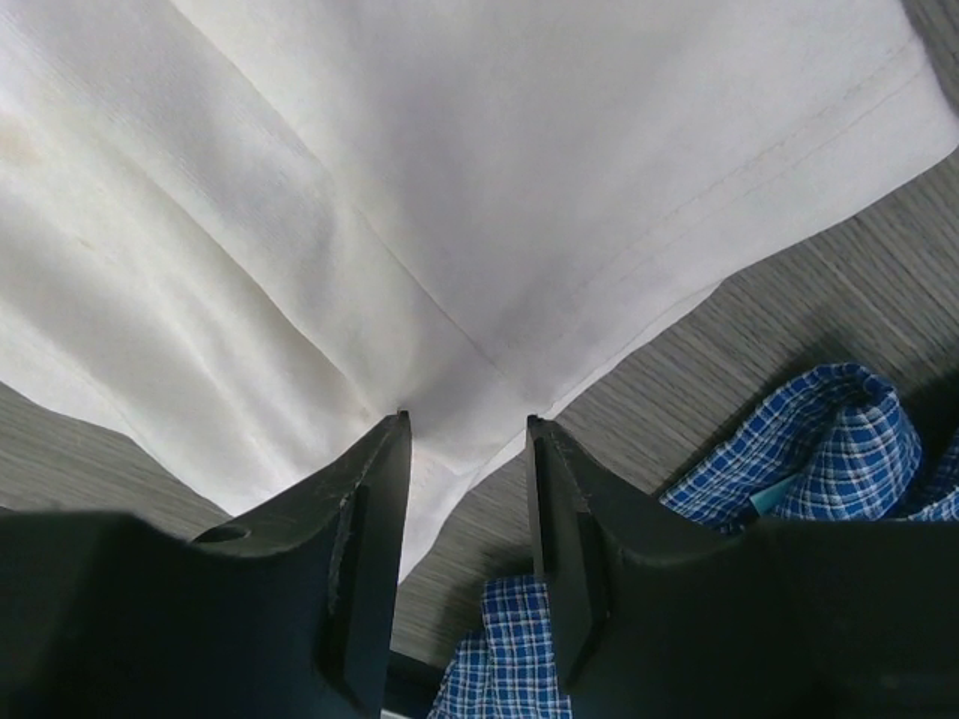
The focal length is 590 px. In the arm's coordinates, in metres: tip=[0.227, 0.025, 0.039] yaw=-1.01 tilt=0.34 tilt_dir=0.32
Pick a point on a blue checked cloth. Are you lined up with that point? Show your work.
Blue checked cloth: at (830, 438)
Where the gripper would land: (467, 397)
Error right in the picture: about 0.101 m
Error up in the picture: about -0.010 m
Picture right, in the arm's axes = (cos(yaw), sin(yaw)) = (cos(-1.01), sin(-1.01)) = (0.532, -0.847)
Picture up, in the arm's axes = (-sin(yaw), cos(yaw)) = (0.847, 0.532)
Move = error right * picture right + error up * picture up = 0.101 * (0.532, -0.847) + (-0.010) * (0.847, 0.532) = (0.045, -0.091) m
New position = tip + move = (0.227, 0.025) + (0.045, -0.091) = (0.272, -0.066) m
Length of the move = sqrt(0.045^2 + (-0.091)^2) = 0.102 m
Lined up (within 0.02 m)? 0.102 >= 0.02, so no
